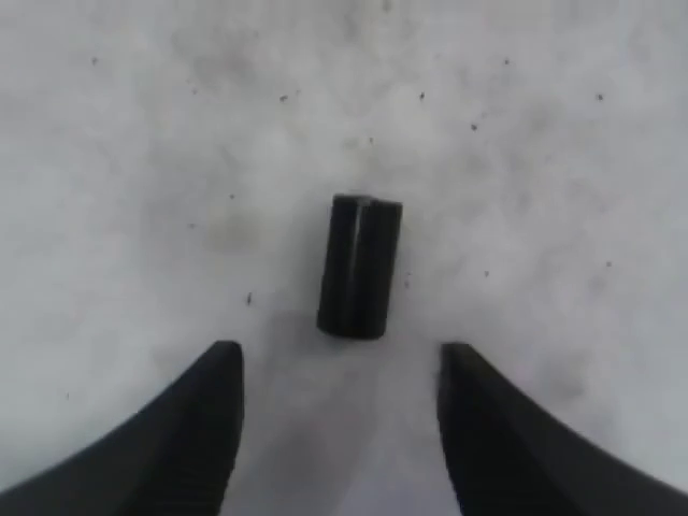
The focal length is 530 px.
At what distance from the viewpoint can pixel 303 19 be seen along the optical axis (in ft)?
0.429

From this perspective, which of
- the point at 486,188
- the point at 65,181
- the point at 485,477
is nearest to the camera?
the point at 485,477

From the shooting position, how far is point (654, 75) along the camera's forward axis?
0.500ft

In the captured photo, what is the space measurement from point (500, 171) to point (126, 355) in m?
0.110

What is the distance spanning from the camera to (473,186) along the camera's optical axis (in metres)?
0.145

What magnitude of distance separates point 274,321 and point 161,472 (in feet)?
0.232

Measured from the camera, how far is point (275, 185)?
135 millimetres

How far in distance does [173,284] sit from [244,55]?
0.195 feet

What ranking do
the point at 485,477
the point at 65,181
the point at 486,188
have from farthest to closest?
1. the point at 486,188
2. the point at 65,181
3. the point at 485,477

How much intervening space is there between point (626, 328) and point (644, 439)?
0.124 feet

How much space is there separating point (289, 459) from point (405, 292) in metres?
0.055

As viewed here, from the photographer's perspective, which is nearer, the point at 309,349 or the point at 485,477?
the point at 485,477

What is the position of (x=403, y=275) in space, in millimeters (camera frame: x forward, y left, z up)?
(145, -16, -11)

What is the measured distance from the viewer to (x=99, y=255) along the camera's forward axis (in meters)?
0.128

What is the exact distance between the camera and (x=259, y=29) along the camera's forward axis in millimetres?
129

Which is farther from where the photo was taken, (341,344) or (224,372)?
(341,344)

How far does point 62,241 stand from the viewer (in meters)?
0.126

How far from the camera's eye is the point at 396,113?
13.8 centimetres

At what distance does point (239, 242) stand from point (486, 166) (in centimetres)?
7.0

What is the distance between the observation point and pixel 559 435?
0.262 ft

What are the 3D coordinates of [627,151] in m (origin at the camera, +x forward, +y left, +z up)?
(0.154, -0.082, 0.024)

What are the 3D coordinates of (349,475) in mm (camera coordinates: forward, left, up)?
(149, -2, -68)

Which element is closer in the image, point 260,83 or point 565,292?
point 260,83
